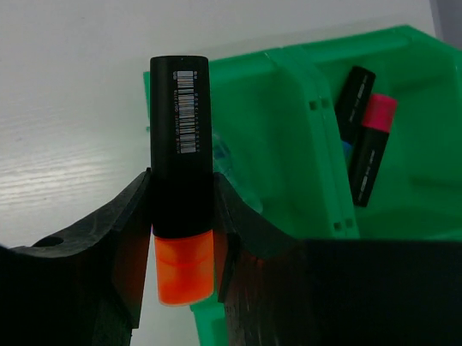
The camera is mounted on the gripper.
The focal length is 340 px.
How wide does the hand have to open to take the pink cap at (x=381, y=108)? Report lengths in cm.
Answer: 2.5 cm
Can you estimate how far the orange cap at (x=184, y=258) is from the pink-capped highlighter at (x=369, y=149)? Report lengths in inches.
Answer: 9.4 in
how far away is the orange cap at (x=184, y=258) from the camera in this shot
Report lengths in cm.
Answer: 14.0 cm
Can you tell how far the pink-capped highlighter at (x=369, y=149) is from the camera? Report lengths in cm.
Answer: 30.8 cm
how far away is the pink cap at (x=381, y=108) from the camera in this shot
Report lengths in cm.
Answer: 31.0 cm
